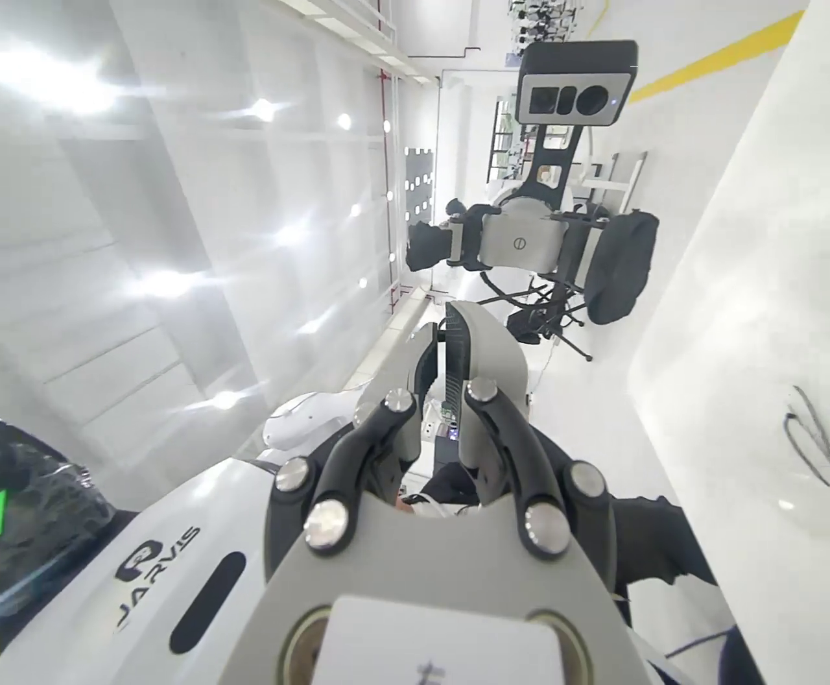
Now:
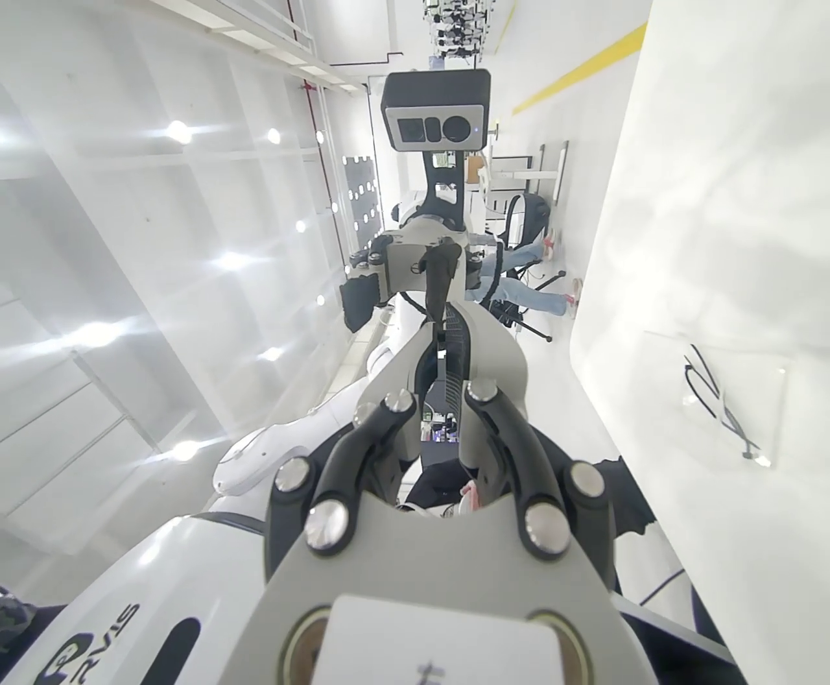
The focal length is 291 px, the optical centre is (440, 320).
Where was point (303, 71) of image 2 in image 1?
[381, 61]
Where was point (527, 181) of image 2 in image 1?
[592, 190]
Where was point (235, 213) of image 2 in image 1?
[300, 190]
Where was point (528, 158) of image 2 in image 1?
[597, 166]
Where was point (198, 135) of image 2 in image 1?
[279, 115]
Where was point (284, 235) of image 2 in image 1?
[339, 217]
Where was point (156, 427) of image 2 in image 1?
[205, 374]
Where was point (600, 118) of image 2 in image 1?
[687, 130]
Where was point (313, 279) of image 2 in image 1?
[358, 262]
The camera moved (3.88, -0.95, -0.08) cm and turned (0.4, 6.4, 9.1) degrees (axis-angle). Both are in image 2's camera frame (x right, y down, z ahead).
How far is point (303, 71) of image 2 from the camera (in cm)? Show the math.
Match in image 1: (381, 61)
Lens distortion: small
Corrected for the turn = (381, 61) rotated by (-0.4, -6.4, -9.1) degrees = (305, 71)
Disparity in x = 305 - 303 = 2 px, too small to triangulate
Estimated depth: about 554.7 cm
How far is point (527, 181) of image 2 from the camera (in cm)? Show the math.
Match in image 1: (592, 190)
Lens distortion: small
Corrected for the turn = (592, 190) rotated by (-0.4, -6.4, -9.1) degrees = (532, 179)
Disparity in x = 532 - 527 = 5 px, too small to triangulate
Estimated depth: about 342.2 cm
